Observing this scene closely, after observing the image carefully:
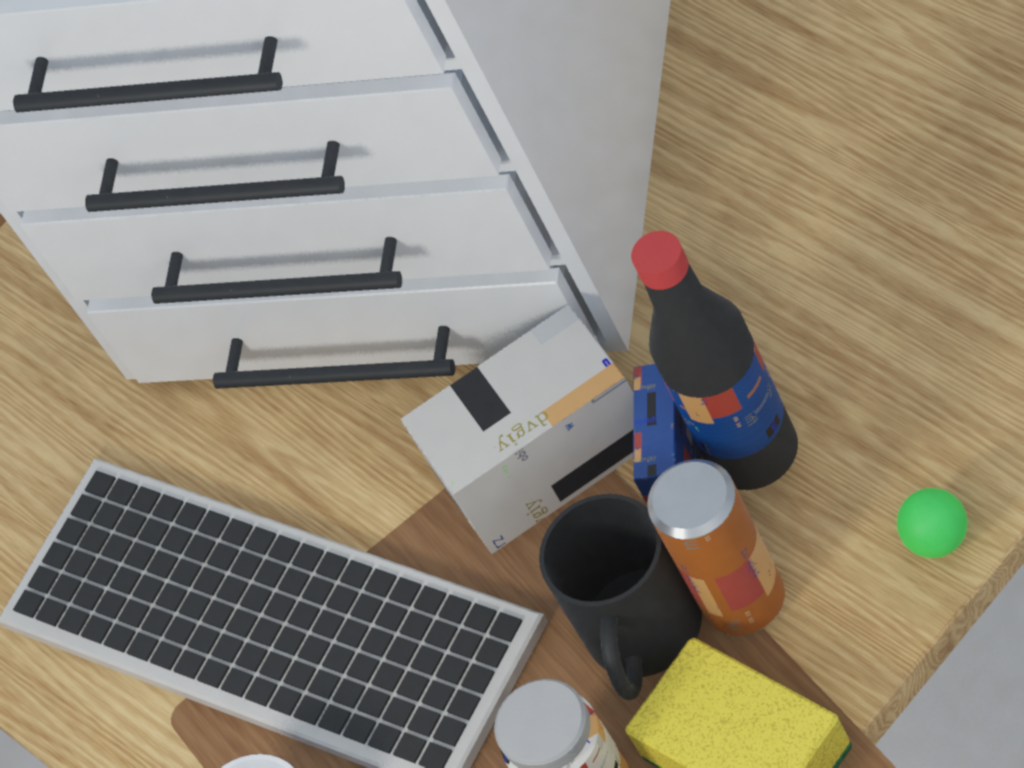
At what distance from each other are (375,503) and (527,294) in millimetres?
180

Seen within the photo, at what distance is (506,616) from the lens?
2168mm

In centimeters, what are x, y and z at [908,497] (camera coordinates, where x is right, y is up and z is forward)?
(24.1, -6.9, 210.6)

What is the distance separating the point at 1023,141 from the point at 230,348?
21.13 inches

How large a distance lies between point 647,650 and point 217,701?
0.29 metres

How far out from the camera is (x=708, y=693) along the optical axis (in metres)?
2.07

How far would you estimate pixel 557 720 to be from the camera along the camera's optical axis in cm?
202.6

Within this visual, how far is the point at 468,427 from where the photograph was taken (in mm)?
2173

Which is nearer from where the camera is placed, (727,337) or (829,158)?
(727,337)

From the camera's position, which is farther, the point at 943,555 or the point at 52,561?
the point at 52,561

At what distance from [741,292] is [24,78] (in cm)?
50.0

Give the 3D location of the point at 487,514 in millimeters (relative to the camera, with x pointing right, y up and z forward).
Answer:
(-15, -82, 2183)

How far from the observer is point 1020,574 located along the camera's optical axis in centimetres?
304.3

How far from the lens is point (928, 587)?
211.0cm

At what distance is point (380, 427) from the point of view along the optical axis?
7.529 feet

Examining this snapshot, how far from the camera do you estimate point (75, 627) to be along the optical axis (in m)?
2.26

